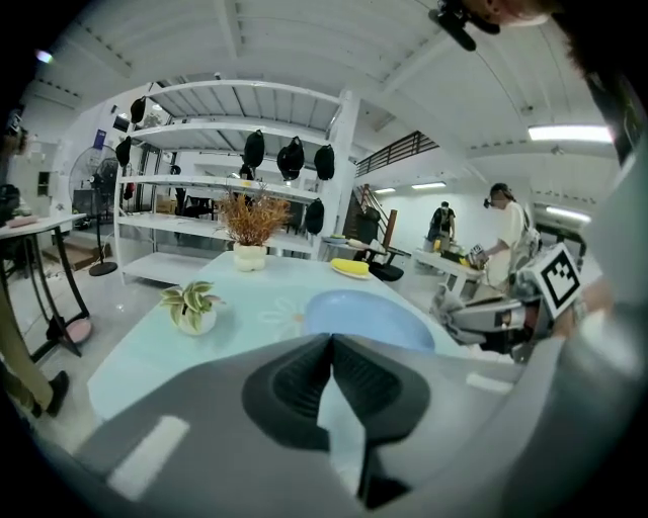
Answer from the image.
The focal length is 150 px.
From where the camera is, is pixel (305, 300) the more distant one compared to pixel (438, 233)? Return a boolean. false
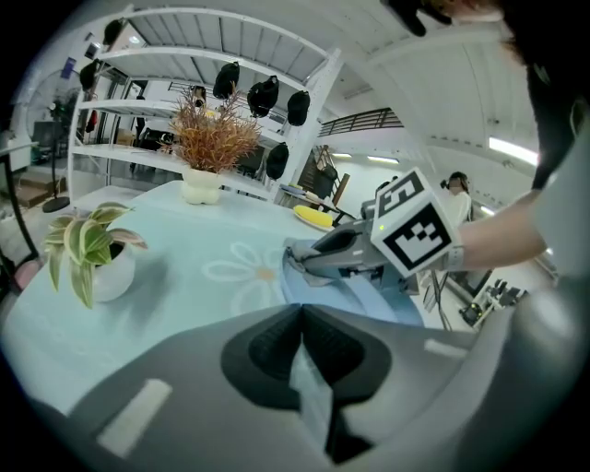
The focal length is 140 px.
From where the camera is, is pixel (345, 138) the more distant one compared to pixel (413, 271)? Return a boolean. true
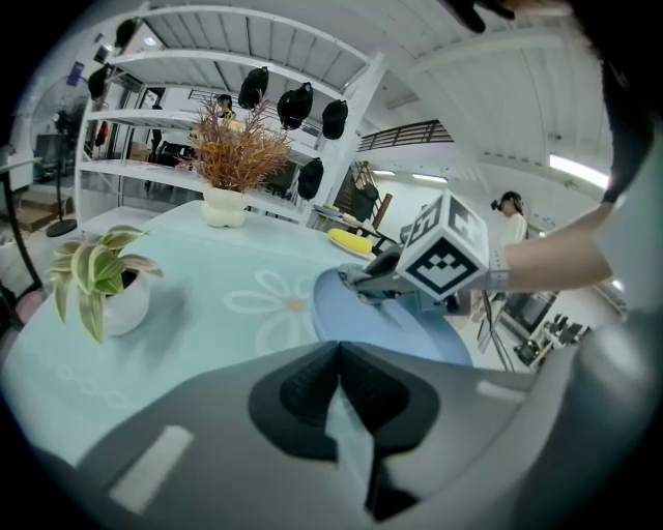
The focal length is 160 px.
From where the camera is, is pixel (420, 246) the more distant one compared to pixel (398, 207)? Return a boolean. false
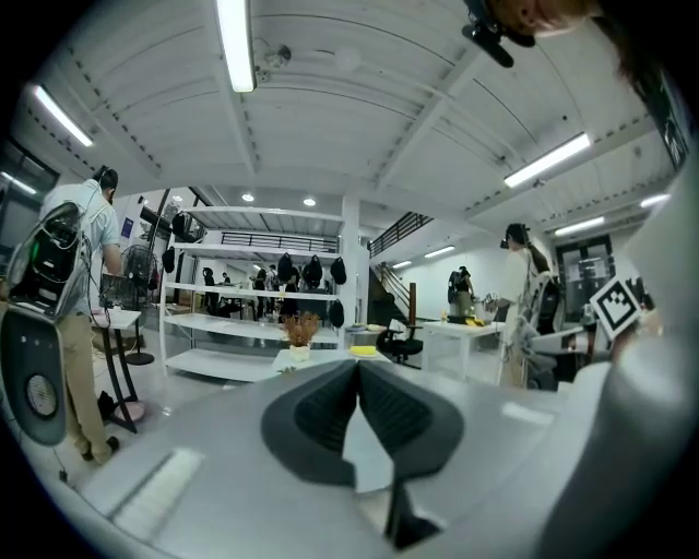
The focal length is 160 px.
From where the camera is, is pixel (301, 306) the more distant one compared to pixel (318, 221)? Return a boolean. true
